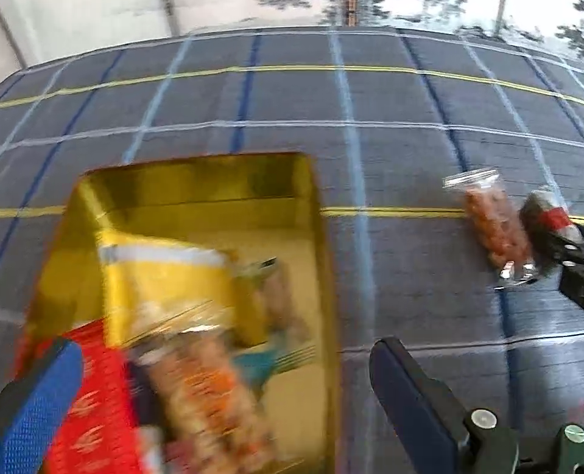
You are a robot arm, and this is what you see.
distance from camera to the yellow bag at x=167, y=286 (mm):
199
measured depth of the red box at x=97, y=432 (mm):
143
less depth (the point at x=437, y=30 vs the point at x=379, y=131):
point at x=379, y=131
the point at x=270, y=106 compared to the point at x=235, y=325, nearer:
point at x=235, y=325
